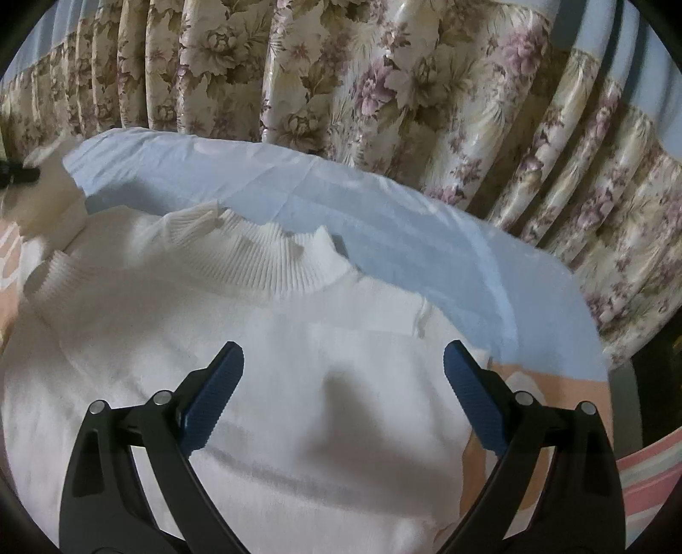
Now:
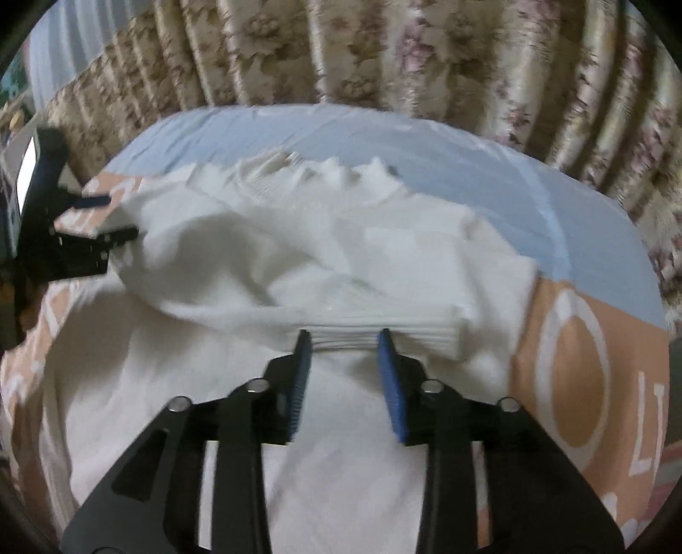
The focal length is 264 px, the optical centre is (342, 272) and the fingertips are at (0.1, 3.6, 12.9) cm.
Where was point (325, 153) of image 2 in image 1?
[264, 213]
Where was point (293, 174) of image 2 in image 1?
[226, 240]
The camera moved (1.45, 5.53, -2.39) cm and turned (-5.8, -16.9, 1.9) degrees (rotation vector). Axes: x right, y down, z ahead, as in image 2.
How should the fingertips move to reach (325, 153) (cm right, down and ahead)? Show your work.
Match in image 1: (264, 213)
Lens distortion: too large to triangulate
Depth by eye: about 29.4 cm
Right of the camera: about -2.0 cm
Down from the camera: about -14.3 cm
From the fingertips = (right, down, depth) - fingertips = (-2.0, -14.3, 29.4) - (0.1, 3.6, 12.9) = (-2.1, -17.9, 16.5) cm
Between the fingers? no
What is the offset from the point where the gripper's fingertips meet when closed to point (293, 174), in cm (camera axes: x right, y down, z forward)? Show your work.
Match in image 1: (226, 240)
Lens distortion: too large to triangulate
Depth by eye: about 26.2 cm
Right of the camera: about -5.2 cm
Down from the camera: about -10.4 cm
From the fingertips = (right, down, depth) - fingertips = (-5.2, -10.4, 26.2) - (0.1, 3.6, 12.9) = (-5.3, -14.0, 13.3) cm
Between the fingers? no
